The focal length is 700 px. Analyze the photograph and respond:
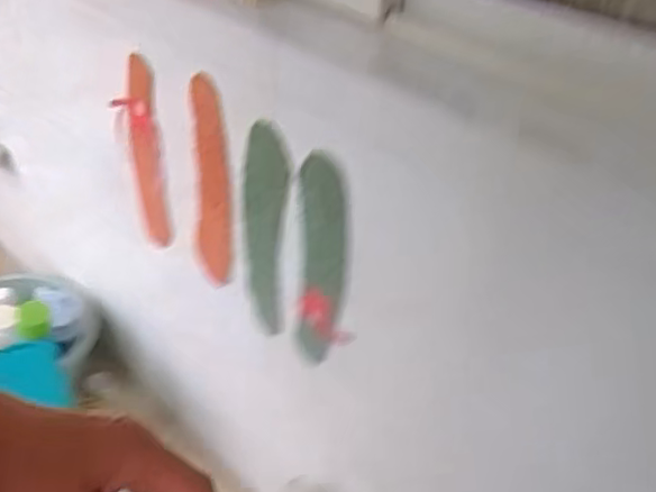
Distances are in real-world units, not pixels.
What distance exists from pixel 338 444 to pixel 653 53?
28.73 inches

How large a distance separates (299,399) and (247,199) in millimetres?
337

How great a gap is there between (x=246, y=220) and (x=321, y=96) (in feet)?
0.904

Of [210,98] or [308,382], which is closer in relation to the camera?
[210,98]

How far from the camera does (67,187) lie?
180.4 cm

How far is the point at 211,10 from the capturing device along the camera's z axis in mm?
900

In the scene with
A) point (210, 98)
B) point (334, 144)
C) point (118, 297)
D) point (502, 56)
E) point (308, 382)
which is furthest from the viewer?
point (118, 297)

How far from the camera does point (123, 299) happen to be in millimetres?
1696

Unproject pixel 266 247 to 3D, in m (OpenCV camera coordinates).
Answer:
(-0.089, 0.002, 1.018)

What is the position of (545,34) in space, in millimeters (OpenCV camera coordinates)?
(213, -208, 690)

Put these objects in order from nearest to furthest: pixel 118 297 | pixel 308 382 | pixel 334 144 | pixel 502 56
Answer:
1. pixel 502 56
2. pixel 334 144
3. pixel 308 382
4. pixel 118 297

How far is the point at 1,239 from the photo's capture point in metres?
1.898

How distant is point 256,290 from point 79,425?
759mm

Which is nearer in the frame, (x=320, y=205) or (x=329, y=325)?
(x=320, y=205)

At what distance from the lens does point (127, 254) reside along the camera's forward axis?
167.8 cm

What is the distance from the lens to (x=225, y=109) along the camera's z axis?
3.104 feet

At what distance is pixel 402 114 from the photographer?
2.545ft

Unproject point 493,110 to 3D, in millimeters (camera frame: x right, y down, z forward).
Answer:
(172, -141, 733)

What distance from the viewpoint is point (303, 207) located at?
0.903 meters

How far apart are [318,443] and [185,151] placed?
50.6 centimetres

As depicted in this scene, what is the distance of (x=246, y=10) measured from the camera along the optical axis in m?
0.895

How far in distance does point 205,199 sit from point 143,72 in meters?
0.211

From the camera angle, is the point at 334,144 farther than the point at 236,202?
No
